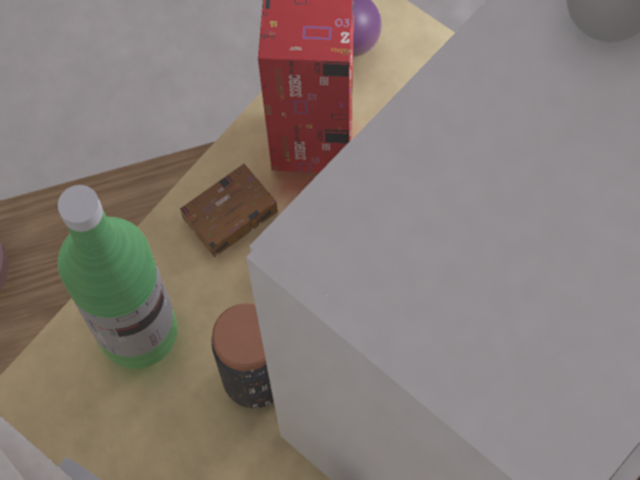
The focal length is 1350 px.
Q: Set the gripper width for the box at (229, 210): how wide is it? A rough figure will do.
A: 2 inches
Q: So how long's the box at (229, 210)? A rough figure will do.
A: 3 inches
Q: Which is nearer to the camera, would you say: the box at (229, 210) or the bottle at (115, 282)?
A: the bottle
